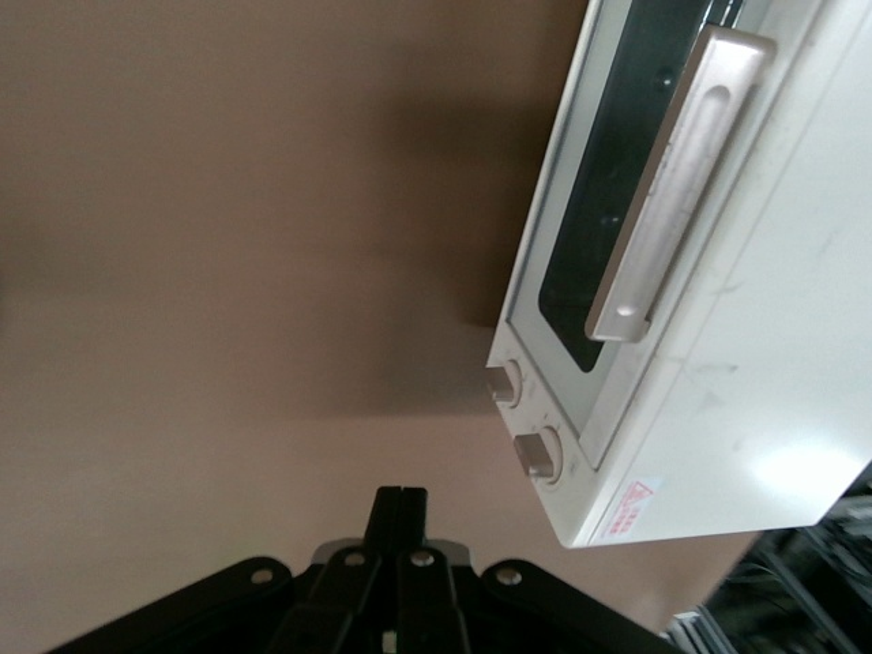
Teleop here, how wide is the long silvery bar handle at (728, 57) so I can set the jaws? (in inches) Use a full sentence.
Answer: The long silvery bar handle at (728, 57) has a width of 1.0 inches.
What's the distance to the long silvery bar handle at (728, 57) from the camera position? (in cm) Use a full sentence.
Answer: In camera coordinates, the long silvery bar handle at (728, 57) has a depth of 18.8 centimeters.
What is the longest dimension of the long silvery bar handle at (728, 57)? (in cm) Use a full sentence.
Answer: Physically, the long silvery bar handle at (728, 57) is about 13.2 centimeters in length.
